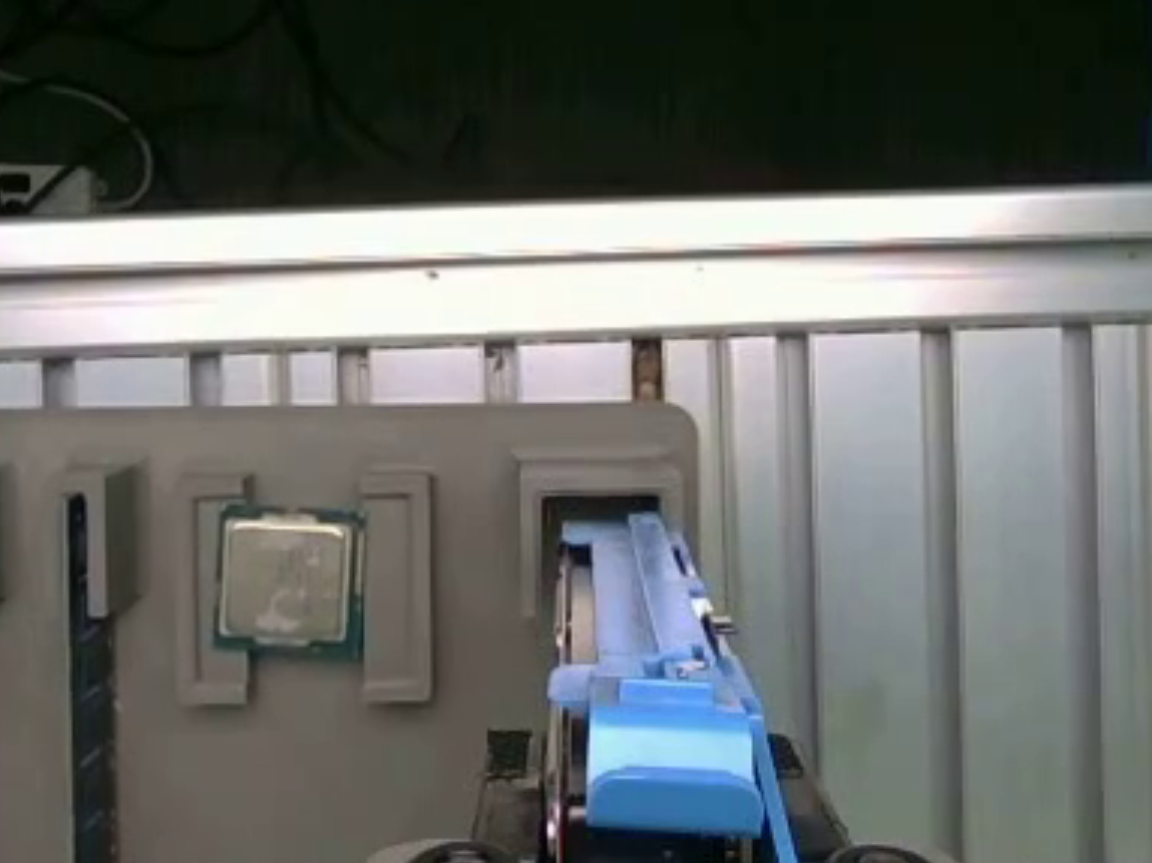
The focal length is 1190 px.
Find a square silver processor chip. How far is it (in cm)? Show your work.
Location: (287, 563)
Opposite edges: (221, 578), (353, 578)
Span in pixels = 353 - 221 = 132 px
Actual span ≈ 3.4 cm
Distance = focal length × actual span / span in pixels = 1190 × 3.4 / 132 = 30.7 cm
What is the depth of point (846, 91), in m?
1.166
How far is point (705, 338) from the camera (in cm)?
32.5
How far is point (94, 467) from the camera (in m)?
0.296
